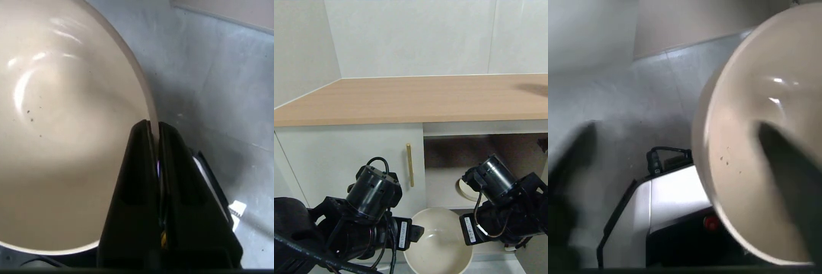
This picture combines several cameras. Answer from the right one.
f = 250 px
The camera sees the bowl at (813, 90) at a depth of 18.7 cm.
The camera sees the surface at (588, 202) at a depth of 65.2 cm.
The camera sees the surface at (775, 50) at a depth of 17.0 cm.
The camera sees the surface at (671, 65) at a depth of 72.8 cm.
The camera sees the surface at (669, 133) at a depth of 71.7 cm.
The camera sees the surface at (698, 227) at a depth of 48.2 cm.
